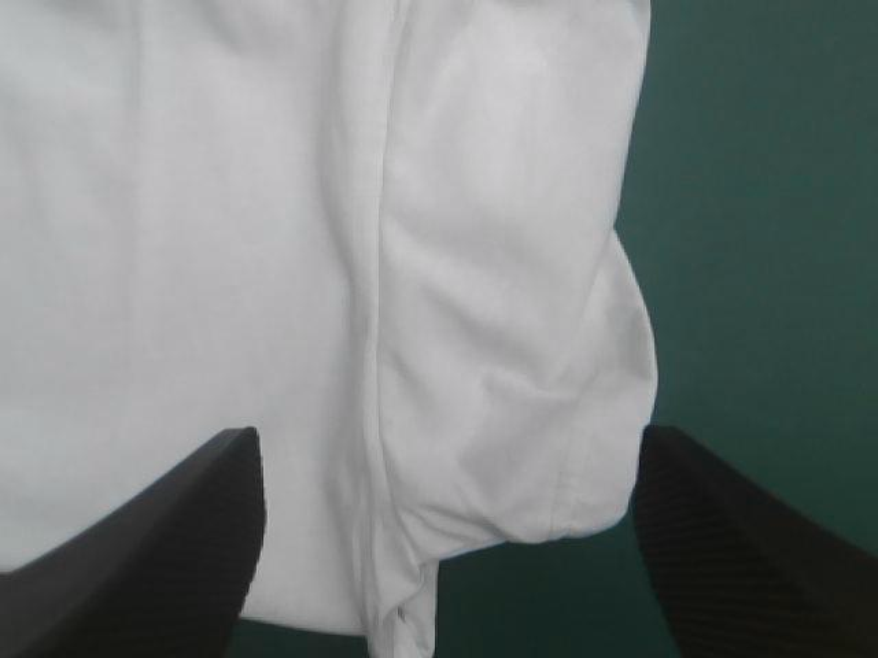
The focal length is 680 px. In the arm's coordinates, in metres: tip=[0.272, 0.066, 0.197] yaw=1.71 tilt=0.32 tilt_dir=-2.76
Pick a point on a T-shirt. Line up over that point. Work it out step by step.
T-shirt: at (316, 222)
Going straight down, the gripper lands at: (465, 371)
Gap right in the image ≈ -0.054 m
Gap up in the image ≈ 0.051 m
Image right, in the arm's axes = (cos(yaw), sin(yaw)) = (cos(1.71), sin(1.71)) = (-0.139, 0.990)
Image up, in the arm's axes = (-sin(yaw), cos(yaw)) = (-0.990, -0.139)
Move = gap right · image right + gap up · image up = -0.054 · (-0.139, 0.990) + 0.051 · (-0.990, -0.139) = (-0.043, -0.061) m
Target = tip + move = (0.272, 0.066) + (-0.043, -0.061) = (0.229, 0.005) m
Distance to move = √((-0.043)² + (-0.061)²) = 0.075 m
Lined up already (within 0.02 m)? 0.075 ≥ 0.02, so no
